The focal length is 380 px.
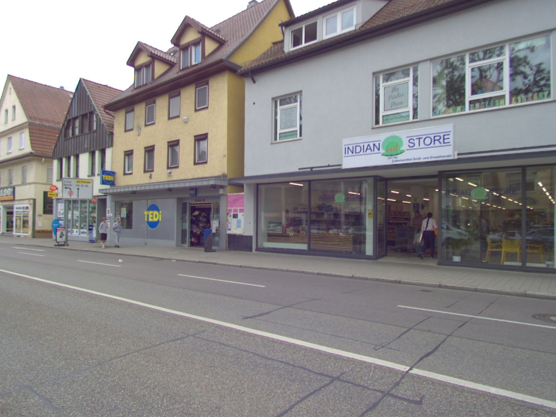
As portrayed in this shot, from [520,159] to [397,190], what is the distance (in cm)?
1084

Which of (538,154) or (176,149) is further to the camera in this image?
(176,149)

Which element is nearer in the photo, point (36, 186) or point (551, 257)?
point (551, 257)

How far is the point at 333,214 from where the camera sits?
74.4 ft

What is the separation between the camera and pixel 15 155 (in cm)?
3431

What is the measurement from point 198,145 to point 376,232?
10.3 metres

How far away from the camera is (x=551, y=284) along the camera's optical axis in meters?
9.31

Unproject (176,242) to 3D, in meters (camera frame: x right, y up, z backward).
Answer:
(-5.48, -1.79, -20.25)

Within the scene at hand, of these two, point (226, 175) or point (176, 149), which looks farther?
point (176, 149)

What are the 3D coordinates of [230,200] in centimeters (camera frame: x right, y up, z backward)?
(-223, 34, -1789)

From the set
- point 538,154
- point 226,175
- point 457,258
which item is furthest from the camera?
point 226,175

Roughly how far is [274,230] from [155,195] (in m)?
7.91

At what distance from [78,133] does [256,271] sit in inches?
866

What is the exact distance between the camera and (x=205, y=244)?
21.8 meters

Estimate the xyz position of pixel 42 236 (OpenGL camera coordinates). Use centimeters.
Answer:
(-2074, -243, -3215)

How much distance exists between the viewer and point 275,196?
18.3 metres

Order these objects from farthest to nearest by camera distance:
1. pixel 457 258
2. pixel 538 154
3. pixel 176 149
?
pixel 176 149 → pixel 457 258 → pixel 538 154

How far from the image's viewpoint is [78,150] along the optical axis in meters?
26.9

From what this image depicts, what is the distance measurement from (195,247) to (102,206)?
31.1 ft

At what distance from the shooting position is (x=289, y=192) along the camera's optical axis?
19.3m

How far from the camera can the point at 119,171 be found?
23816 mm

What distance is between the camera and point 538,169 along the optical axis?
1314 centimetres

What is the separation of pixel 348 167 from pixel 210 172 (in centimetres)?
791
